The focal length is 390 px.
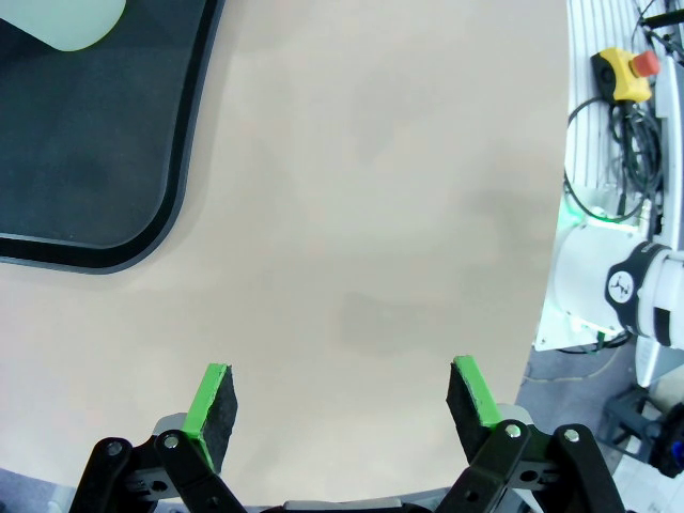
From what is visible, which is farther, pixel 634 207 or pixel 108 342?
pixel 634 207

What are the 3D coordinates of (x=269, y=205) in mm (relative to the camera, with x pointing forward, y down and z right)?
(242, -36, -45)

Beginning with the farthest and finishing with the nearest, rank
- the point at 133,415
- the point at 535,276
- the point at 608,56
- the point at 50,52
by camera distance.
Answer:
1. the point at 608,56
2. the point at 535,276
3. the point at 133,415
4. the point at 50,52

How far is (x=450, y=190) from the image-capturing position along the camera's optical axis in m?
0.27

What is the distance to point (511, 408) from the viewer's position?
10.1 centimetres

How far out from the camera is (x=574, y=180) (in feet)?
1.51

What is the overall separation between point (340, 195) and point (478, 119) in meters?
0.12

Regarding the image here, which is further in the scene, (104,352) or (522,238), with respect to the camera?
(522,238)

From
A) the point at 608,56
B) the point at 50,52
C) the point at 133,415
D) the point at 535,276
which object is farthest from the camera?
the point at 608,56

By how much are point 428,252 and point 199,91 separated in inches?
7.49

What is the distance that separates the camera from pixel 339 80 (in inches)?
9.37

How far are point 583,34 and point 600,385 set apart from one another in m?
1.65

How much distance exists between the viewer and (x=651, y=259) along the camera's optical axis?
342 mm

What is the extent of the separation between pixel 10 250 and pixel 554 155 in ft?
1.41

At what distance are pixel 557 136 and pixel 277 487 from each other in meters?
0.39

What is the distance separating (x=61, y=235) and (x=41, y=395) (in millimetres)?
128

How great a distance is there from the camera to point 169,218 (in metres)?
0.21

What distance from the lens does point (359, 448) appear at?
296 mm

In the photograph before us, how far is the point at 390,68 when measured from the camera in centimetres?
24.5

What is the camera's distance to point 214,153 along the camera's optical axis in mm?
227

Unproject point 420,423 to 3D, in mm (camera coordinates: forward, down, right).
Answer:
(307, 137, 68)

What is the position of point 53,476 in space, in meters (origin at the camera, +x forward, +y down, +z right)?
(0.230, 0.184, -0.248)

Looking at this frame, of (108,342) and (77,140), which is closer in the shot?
(77,140)
